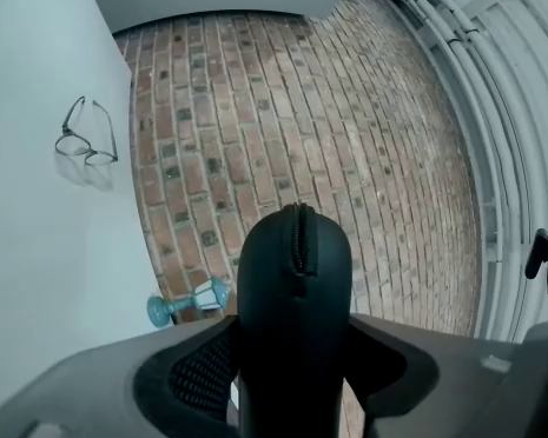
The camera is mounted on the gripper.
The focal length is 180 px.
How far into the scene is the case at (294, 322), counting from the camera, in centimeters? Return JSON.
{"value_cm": 7.7}

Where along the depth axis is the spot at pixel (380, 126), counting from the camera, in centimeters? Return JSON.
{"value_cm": 59.0}

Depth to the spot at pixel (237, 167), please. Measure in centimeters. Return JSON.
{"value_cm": 47.1}

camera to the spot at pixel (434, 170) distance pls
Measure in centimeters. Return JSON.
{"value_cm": 66.1}

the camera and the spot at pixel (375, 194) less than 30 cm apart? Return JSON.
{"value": false}

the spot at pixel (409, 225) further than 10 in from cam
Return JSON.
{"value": true}

